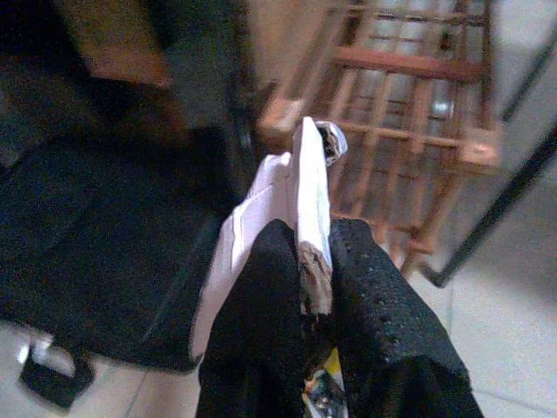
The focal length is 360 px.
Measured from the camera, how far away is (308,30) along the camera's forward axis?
0.435m

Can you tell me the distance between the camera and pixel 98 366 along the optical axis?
680 millimetres

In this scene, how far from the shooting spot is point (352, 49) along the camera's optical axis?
1.411 feet

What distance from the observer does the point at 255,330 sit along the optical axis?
2.36 inches

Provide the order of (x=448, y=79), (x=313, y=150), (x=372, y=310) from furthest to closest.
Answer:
(x=448, y=79), (x=313, y=150), (x=372, y=310)

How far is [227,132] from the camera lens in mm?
426

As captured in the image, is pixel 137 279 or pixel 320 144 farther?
pixel 137 279

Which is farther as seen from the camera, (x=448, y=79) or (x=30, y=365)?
(x=30, y=365)

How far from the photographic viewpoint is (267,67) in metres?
0.421

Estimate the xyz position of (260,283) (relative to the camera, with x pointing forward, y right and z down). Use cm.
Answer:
(6.6, -0.4, 1.5)

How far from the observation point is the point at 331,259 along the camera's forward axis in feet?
0.250

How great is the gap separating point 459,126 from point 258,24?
250mm

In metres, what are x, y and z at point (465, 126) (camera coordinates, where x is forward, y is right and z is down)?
(0.352, 0.182, -0.078)

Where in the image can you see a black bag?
(96, 227)

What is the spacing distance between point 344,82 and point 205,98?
0.502 ft

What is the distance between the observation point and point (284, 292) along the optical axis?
65 millimetres

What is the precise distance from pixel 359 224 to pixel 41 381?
2.614ft

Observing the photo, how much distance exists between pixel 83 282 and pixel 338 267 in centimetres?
55.9
